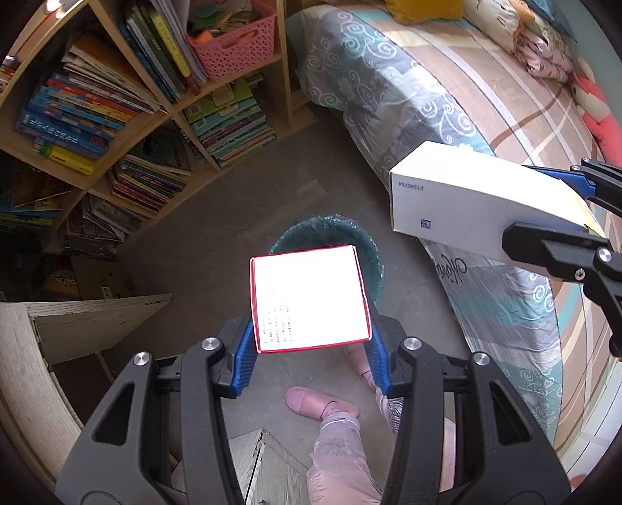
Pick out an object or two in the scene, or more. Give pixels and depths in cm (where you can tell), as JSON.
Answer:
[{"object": "patterned quilt", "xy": [486, 117], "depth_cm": 32.8}, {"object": "teal-lined trash bin", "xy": [331, 233], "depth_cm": 53.3}, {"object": "pink basket", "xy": [237, 39]}, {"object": "white cabinet", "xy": [58, 334]}, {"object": "wooden bookshelf", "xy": [128, 117], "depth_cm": 39.1}]

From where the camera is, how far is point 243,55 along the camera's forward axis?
38.0cm

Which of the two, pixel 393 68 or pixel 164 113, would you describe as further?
pixel 164 113

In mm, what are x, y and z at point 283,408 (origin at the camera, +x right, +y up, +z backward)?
(-99, -566, -675)

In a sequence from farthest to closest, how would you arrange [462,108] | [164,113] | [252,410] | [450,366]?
[252,410] > [164,113] > [462,108] > [450,366]

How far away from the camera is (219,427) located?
0.044 metres

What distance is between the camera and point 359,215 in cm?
78.4

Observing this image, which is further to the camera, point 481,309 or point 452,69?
point 481,309

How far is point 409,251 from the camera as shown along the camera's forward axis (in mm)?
770

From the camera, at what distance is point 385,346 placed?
76 mm

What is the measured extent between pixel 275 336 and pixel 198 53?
505 millimetres

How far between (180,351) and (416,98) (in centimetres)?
98.3

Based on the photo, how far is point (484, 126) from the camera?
12.75 inches

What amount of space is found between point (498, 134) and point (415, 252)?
50.8 cm

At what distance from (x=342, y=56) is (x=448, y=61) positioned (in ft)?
0.809

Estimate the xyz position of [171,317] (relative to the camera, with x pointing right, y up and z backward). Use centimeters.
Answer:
(-49.2, -26.1, -70.5)

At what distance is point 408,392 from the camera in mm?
62

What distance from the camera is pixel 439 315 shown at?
0.737m
